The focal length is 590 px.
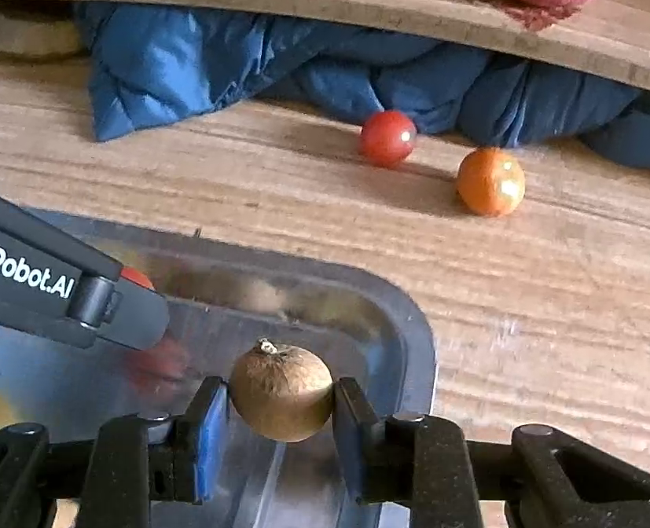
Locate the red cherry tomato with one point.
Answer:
[140,278]

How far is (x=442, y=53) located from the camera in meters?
0.264

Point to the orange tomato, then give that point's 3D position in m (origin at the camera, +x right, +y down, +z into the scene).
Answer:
[490,180], at (0.069, -0.034, 0.238)

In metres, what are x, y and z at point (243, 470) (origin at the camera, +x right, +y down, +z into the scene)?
(-0.026, 0.068, 0.183)

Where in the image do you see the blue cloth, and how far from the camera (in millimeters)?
[195, 63], 281 millimeters

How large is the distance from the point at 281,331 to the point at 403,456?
0.380ft

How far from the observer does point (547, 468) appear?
0.081m

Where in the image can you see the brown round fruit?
[280, 392]

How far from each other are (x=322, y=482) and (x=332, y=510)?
1.0 centimetres

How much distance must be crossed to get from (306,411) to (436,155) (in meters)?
0.173

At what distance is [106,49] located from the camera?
280 mm

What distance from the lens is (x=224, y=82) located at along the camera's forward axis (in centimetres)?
28.4

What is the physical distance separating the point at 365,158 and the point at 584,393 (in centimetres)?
14.4

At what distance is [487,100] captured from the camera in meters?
0.269

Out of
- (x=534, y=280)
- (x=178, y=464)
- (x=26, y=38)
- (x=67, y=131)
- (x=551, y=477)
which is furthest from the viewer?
(x=26, y=38)

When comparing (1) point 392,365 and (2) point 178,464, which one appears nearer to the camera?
(2) point 178,464

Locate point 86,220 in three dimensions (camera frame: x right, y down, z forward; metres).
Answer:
(-0.098, -0.018, 0.227)

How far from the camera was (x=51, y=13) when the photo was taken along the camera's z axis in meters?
0.311

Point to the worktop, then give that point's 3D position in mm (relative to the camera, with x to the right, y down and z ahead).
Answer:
(548, 275), at (94, 5, 235)

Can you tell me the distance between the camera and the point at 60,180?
0.264 m

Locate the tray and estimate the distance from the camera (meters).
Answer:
(409, 339), 0.199 meters

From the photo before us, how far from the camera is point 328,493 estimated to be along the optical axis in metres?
0.179

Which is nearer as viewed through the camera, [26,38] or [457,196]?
[457,196]
